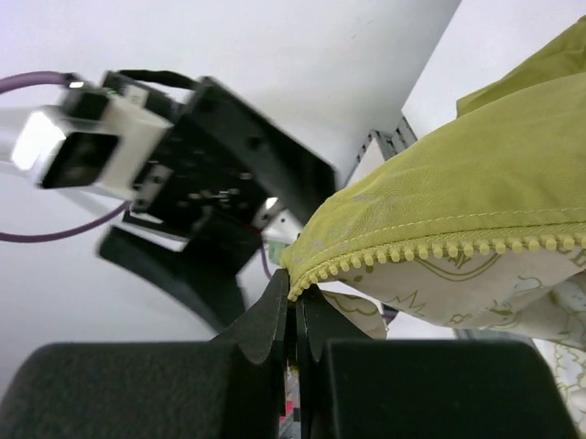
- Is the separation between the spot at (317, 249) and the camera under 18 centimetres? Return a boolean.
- True
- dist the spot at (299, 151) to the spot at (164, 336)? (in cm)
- Approximately 129 centimetres.
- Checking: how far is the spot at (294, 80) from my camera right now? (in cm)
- It's roughly 76 centimetres from the lens.
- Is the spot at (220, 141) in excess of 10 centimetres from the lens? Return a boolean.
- True
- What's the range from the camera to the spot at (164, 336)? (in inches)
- Roughly 52 inches from the viewpoint.
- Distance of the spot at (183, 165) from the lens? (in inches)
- Close to 9 inches.
